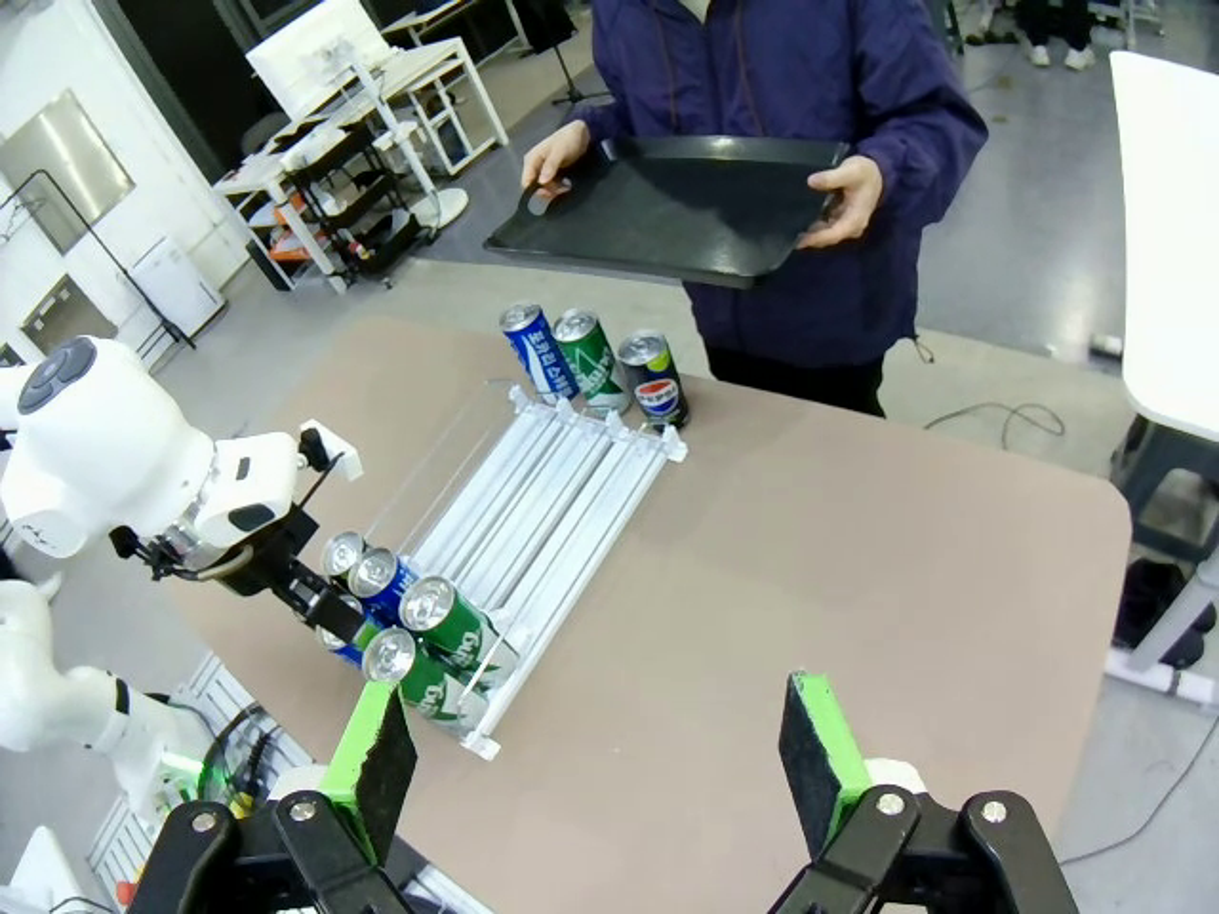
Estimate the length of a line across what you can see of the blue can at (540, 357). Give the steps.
Real size ~ 12.5 cm
Opposite edges: (514, 305), (560, 397)
Size in the image = sqrt((560 - 514)**2 + (397 - 305)**2) = 103 px
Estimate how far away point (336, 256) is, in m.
2.964
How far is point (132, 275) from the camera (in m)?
2.968
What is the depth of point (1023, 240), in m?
1.957
